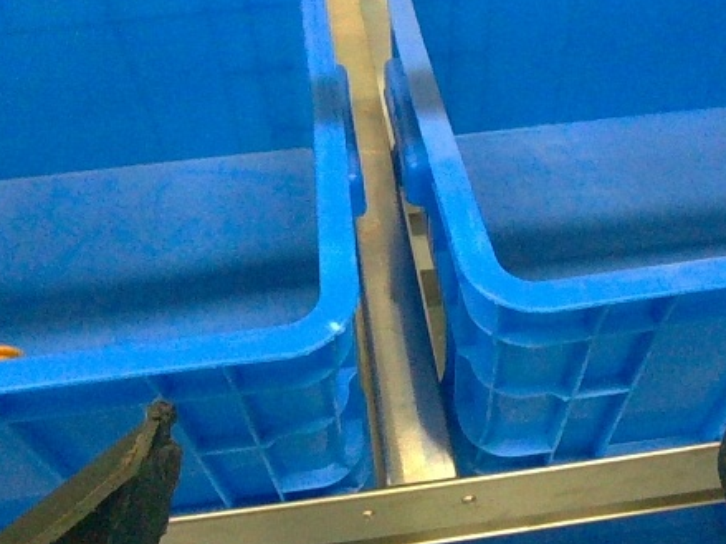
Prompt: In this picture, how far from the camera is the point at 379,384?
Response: around 0.386 m

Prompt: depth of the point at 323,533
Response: around 0.376 m

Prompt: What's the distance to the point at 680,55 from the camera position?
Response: around 0.523 m

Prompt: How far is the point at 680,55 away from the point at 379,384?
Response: around 0.367 m

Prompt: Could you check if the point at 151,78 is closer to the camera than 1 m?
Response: yes

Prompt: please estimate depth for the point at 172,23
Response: around 0.465 m

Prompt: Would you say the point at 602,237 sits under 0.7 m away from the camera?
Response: yes

